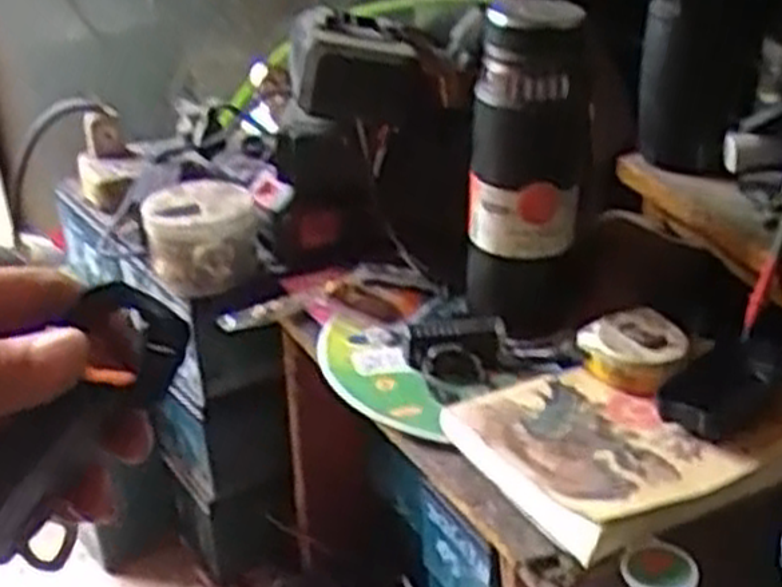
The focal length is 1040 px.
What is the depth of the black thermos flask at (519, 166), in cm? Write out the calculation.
Edge pixels: (538, 0), (519, 336)
Actual size ≈ 25.0 cm
Size in the image = √((538 − 519)² + (336 − 0)²) = 337 px
Depth = focal length × actual size / size in the image = 1040 × 25.0 / 337 = 77.2 cm
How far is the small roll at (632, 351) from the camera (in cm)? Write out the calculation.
Edge pixels: (576, 344), (690, 344)
Actual size ≈ 7.8 cm
Size in the image = 690 − 576 = 114 px
Depth = focal length × actual size / size in the image = 1040 × 7.8 / 114 = 71.2 cm
